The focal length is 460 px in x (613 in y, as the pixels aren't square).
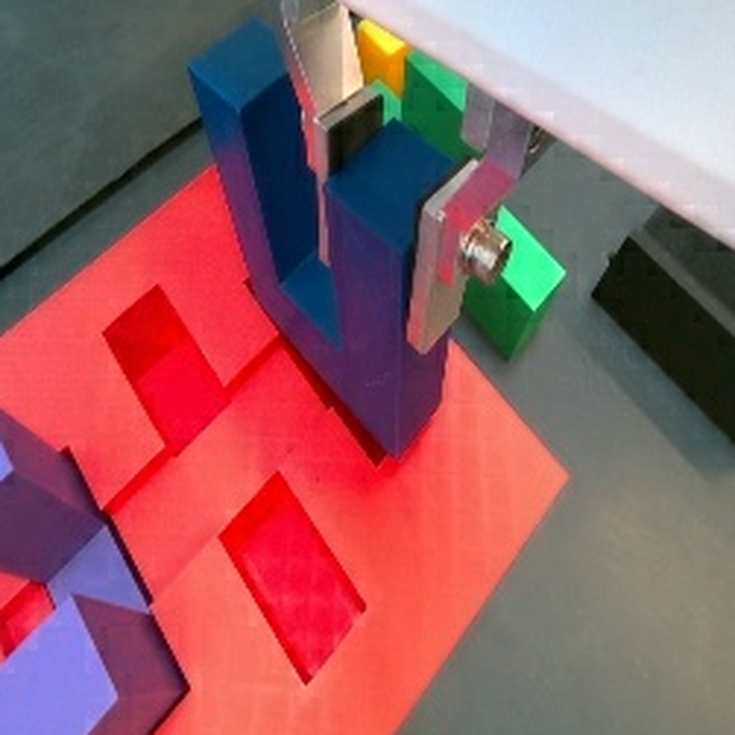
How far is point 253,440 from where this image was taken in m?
0.22

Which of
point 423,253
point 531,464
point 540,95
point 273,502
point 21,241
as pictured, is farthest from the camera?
point 21,241

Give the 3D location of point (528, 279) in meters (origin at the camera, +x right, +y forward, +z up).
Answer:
(0.091, 0.261, 0.037)

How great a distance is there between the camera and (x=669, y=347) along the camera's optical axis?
0.28 m

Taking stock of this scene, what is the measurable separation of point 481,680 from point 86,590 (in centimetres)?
19.1

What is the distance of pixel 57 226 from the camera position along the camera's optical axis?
31.9 centimetres

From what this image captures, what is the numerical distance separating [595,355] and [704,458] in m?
0.07

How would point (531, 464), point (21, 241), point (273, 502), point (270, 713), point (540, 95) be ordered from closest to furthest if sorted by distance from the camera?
point (540, 95) → point (270, 713) → point (531, 464) → point (273, 502) → point (21, 241)

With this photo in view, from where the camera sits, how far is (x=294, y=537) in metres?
0.24

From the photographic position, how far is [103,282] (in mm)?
240

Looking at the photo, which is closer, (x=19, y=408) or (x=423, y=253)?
(x=423, y=253)

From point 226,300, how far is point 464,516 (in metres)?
0.14

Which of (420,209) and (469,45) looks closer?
(469,45)

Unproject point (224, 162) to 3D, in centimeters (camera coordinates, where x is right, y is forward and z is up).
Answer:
(-5.6, 17.6, 5.9)

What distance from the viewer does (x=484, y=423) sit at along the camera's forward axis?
0.724 ft

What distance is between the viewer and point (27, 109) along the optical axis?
292 millimetres

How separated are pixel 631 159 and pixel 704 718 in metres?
0.26

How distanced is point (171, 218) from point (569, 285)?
0.840 feet

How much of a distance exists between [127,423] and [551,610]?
0.23 m

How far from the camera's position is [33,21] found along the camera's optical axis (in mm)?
286

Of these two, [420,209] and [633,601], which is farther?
[633,601]

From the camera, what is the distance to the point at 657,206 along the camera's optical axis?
0.34m

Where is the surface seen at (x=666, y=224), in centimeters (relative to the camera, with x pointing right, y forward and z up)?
(20.4, 31.6, 7.4)
